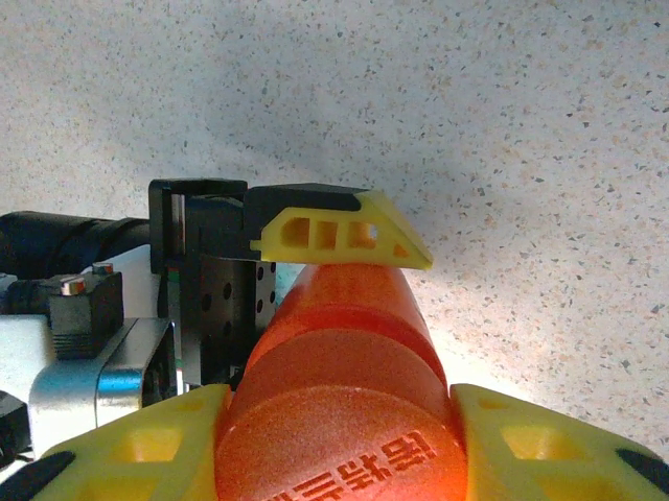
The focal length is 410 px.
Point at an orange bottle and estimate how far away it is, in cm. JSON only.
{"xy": [340, 412], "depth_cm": 7.3}
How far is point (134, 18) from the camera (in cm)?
31.2
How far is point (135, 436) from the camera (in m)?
0.07
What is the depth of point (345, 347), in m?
0.08
